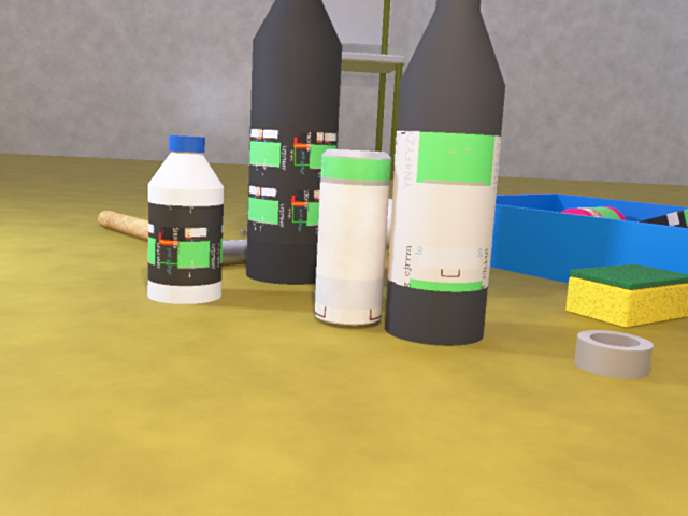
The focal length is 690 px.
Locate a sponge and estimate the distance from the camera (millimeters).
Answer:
(628, 295), 566 millimeters

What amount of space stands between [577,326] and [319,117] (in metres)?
0.300

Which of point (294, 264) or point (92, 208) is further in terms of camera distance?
point (92, 208)

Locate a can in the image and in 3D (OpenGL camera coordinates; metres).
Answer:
[352, 238], at (0.006, 0.015, -0.513)

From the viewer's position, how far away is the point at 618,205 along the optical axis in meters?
1.009

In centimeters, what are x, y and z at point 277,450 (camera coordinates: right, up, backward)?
(-3.0, -8.9, -31.7)

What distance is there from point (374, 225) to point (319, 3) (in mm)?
264

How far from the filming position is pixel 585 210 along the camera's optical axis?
3.026ft

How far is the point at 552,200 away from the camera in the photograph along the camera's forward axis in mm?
1076

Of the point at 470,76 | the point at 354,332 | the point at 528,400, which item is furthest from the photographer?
the point at 354,332

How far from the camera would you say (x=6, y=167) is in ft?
7.273

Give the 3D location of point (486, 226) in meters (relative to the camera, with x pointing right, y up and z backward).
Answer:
(0.102, 0.023, -0.494)

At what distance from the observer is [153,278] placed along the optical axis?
22.96 inches

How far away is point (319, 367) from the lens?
43.6 cm

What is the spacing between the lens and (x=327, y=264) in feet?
1.718

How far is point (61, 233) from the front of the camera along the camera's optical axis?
917 millimetres

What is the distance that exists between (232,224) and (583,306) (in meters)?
0.641

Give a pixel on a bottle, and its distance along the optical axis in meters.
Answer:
[185, 226], 0.567 meters

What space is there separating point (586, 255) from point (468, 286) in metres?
0.298

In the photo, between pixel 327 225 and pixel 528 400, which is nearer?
pixel 528 400
